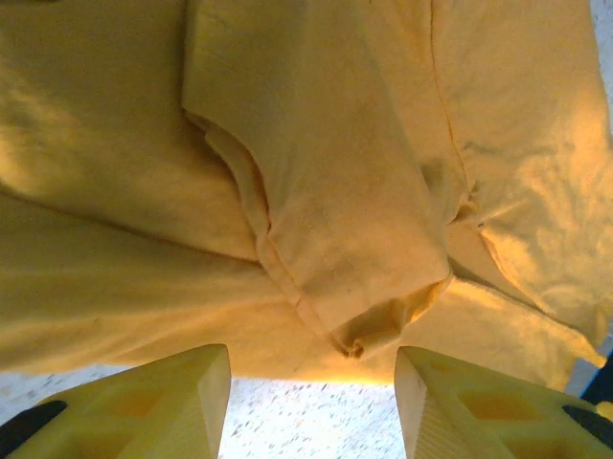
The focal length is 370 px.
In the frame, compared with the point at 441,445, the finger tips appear higher.
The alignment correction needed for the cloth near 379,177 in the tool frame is 2.4 cm right and 2.8 cm up.
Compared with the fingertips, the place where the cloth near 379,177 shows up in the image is higher.
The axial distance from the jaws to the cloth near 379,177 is 6.2 cm.
